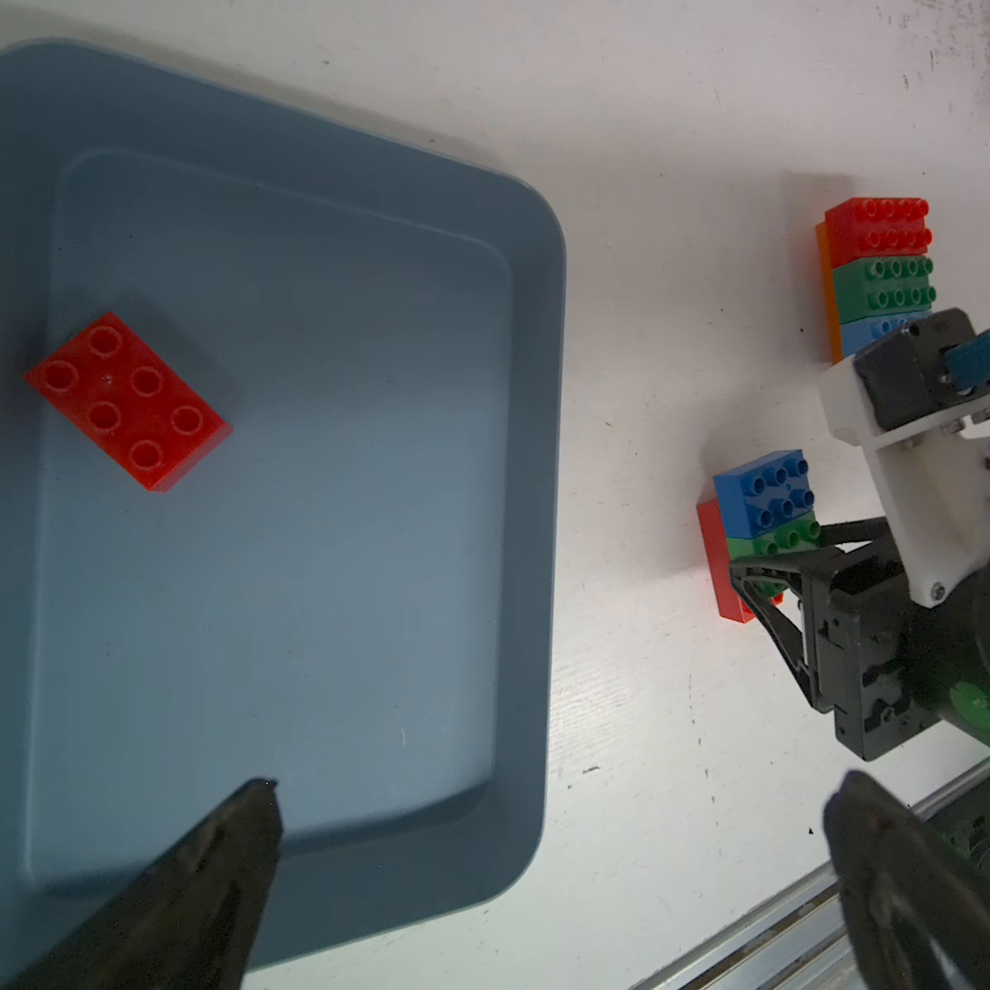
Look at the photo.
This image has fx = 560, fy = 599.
Which is closer to your fingertips, the red base brick at 714,558 or the tray at 258,684? the tray
